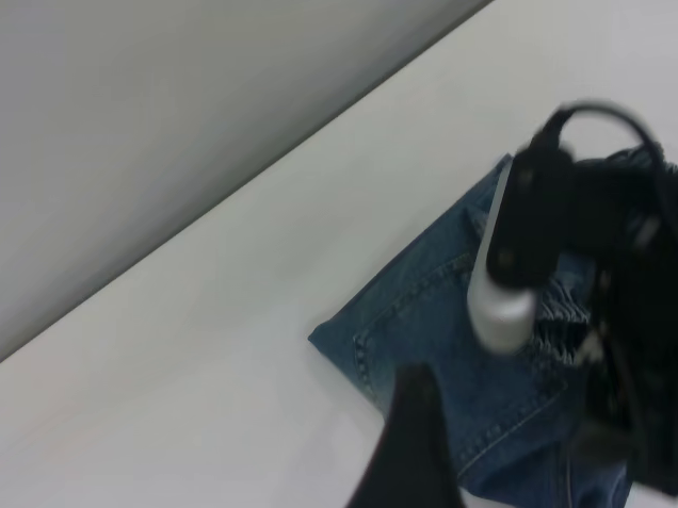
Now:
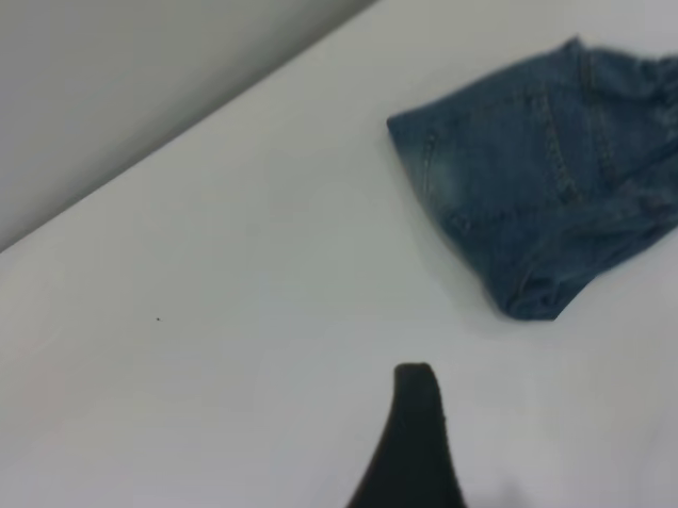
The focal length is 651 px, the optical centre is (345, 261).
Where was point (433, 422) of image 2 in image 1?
on the gripper
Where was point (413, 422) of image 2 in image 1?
on the gripper
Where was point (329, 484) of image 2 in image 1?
out of view
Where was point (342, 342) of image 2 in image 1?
out of view
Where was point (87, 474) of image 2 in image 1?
out of view
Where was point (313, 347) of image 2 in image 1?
out of view
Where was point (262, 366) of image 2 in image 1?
out of view
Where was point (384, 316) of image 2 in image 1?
out of view
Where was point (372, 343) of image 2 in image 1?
out of view
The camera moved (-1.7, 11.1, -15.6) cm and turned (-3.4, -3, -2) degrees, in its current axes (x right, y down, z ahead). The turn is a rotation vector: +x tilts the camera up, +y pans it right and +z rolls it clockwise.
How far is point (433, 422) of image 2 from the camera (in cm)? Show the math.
In image 1: it moves with the camera, so can't triangulate
Depth ≈ 10.4 cm
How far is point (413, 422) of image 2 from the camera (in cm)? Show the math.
In image 1: it moves with the camera, so can't triangulate
Depth ≈ 10.2 cm
